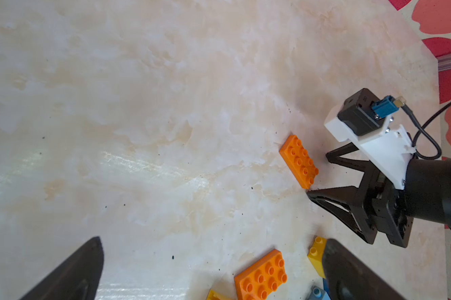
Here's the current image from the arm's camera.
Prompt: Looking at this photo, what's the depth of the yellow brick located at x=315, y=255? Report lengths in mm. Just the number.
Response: 294

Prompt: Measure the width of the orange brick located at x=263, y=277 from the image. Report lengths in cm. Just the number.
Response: 3.6

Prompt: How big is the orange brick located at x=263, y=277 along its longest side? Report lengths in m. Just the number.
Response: 0.062

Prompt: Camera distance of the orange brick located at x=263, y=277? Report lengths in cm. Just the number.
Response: 24.1

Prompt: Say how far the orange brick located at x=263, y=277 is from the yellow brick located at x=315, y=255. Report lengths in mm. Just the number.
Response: 96

